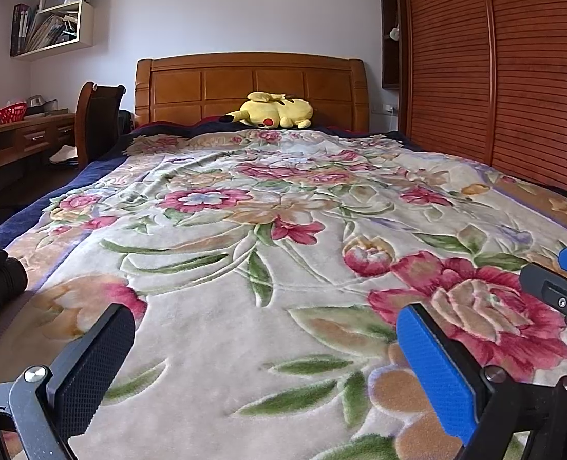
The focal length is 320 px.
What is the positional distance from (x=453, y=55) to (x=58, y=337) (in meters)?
1.571

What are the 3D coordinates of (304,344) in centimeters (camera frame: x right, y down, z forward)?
(2.0, 10.2, 27.0)

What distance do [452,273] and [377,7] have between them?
6.730 ft

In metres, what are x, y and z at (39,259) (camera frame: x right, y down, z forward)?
(-0.369, 0.048, 0.377)

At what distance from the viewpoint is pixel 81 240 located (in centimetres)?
44.5

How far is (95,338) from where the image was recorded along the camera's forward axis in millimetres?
74

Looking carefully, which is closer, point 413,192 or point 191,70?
point 413,192

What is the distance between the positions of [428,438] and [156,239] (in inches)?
17.34

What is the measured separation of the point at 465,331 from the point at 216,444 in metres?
0.255

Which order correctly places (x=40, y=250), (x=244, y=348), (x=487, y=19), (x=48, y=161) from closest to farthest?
(x=244, y=348), (x=40, y=250), (x=487, y=19), (x=48, y=161)

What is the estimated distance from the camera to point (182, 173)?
880 mm

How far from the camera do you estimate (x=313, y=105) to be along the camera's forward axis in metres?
1.761

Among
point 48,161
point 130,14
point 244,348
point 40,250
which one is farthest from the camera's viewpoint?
point 130,14

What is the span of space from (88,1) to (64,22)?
19.7cm

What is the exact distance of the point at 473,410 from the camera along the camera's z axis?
0.056 metres

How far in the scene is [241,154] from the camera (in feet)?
3.879

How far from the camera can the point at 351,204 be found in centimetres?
64.4

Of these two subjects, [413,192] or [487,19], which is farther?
[487,19]

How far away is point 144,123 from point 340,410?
1.807 m

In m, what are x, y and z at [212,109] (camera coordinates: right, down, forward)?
(-0.393, -0.680, 1.670)

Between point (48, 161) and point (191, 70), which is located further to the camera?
point (191, 70)

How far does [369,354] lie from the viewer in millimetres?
256

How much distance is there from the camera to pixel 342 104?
178.5cm
